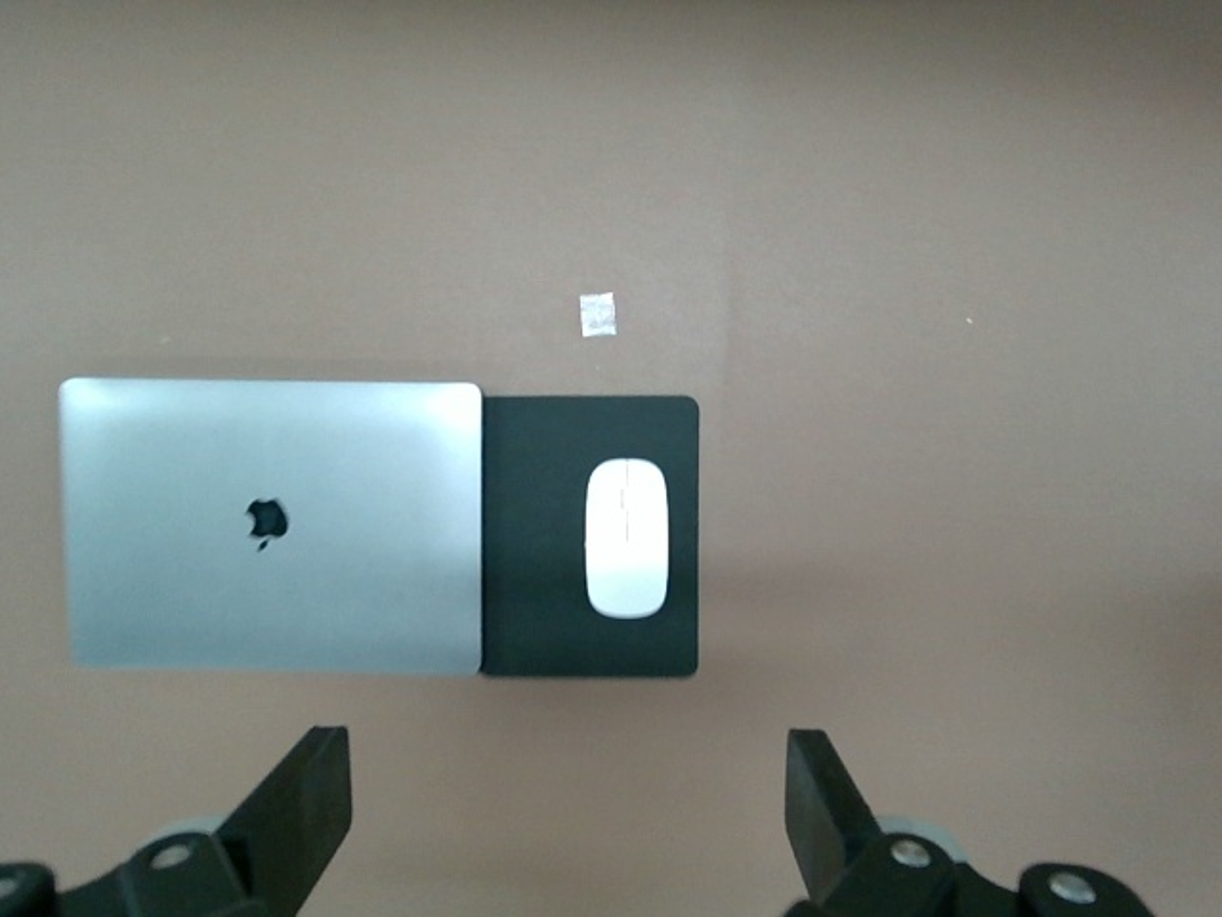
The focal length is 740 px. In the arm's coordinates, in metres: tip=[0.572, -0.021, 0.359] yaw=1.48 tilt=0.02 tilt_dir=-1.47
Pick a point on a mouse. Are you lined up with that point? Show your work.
Mouse: at (625, 491)
Spot straight below the gripper: (615, 505)
Offset right in the image ≈ 0.007 m
Offset up in the image ≈ 0.010 m
Image right, in the arm's axes = (cos(yaw), sin(yaw)) = (cos(1.48), sin(1.48)) = (0.091, 0.996)
Image up, in the arm's axes = (-sin(yaw), cos(yaw)) = (-0.996, 0.091)
Move = offset right × image right + offset up × image up = 0.007 × (0.091, 0.996) + 0.010 × (-0.996, 0.091) = (-0.009, 0.008) m
Target = tip + move = (0.572, -0.021) + (-0.009, 0.008) = (0.563, -0.013) m
Distance to move = √((-0.009)² + 0.008²) = 0.012 m
Lined up (within 0.02 m)? 0.012 < 0.02, so yes
